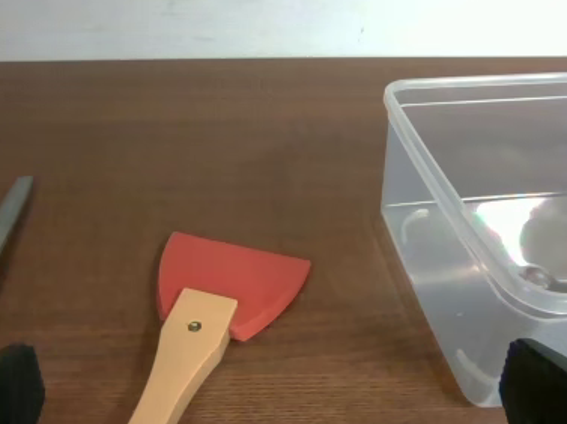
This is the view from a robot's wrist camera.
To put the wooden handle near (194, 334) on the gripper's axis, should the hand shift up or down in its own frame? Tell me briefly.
Shift down.
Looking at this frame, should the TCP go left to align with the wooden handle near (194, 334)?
yes
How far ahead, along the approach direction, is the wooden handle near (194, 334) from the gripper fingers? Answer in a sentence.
To be level with the wooden handle near (194, 334), the gripper must still advance 13.2 centimeters.
